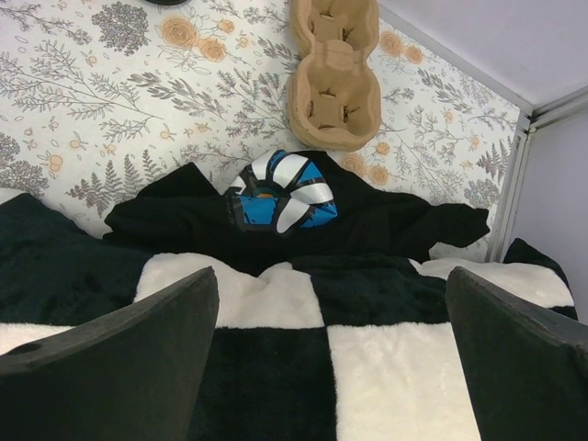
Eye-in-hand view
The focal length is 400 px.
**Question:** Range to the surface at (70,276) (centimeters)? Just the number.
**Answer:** 30.6

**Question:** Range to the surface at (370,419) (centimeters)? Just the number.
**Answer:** 27.6

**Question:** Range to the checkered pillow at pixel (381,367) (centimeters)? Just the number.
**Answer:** 29.5

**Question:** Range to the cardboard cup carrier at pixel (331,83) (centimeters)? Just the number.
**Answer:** 47.8

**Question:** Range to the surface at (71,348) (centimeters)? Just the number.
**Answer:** 7.7

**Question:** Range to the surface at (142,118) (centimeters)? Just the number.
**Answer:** 46.0

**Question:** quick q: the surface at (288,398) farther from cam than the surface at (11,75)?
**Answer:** no

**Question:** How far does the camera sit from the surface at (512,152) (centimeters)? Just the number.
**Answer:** 62.0

